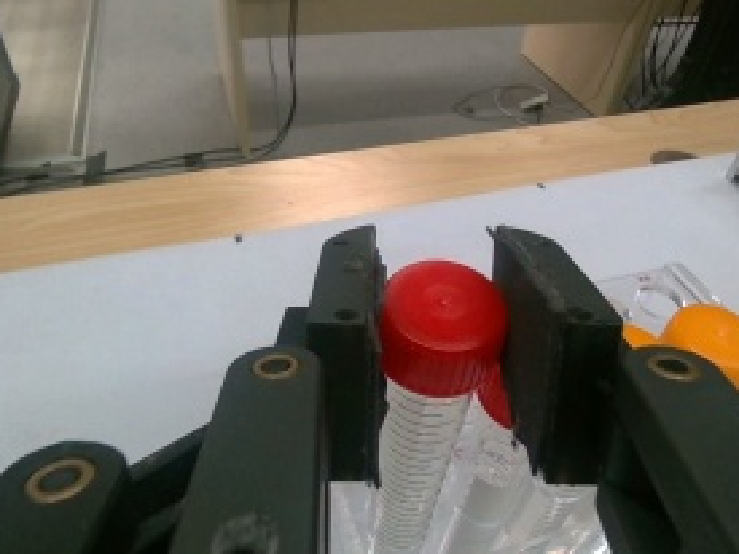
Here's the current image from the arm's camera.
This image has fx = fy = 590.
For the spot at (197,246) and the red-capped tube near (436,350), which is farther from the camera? spot at (197,246)
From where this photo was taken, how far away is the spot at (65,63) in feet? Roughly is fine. 7
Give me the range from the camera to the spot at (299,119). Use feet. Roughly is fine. 6
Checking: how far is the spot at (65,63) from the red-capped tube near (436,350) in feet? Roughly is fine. 8
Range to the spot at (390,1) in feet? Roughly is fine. 5
